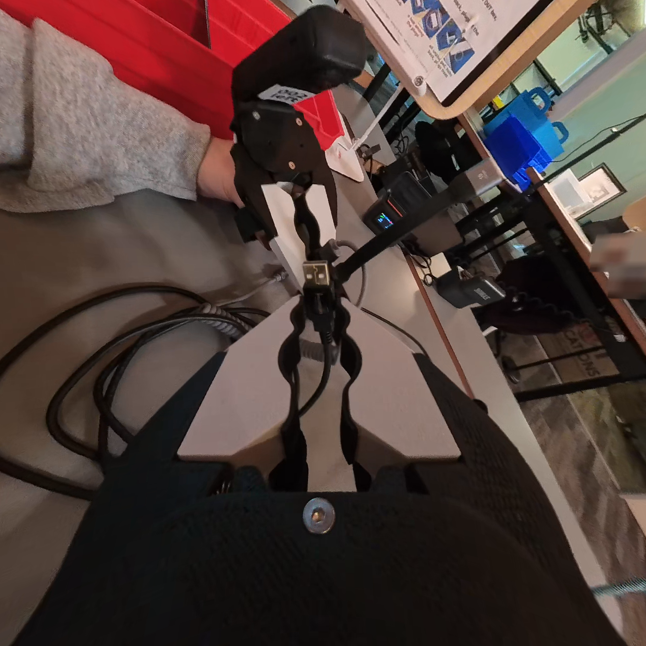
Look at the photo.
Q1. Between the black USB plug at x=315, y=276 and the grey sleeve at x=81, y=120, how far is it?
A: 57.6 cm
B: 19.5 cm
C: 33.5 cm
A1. B: 19.5 cm

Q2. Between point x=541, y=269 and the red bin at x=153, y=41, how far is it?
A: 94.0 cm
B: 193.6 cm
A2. B: 193.6 cm

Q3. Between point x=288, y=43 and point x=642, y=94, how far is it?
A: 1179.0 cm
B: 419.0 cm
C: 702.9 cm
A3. B: 419.0 cm

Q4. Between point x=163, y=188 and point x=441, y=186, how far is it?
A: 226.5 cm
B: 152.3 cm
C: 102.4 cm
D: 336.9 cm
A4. D: 336.9 cm

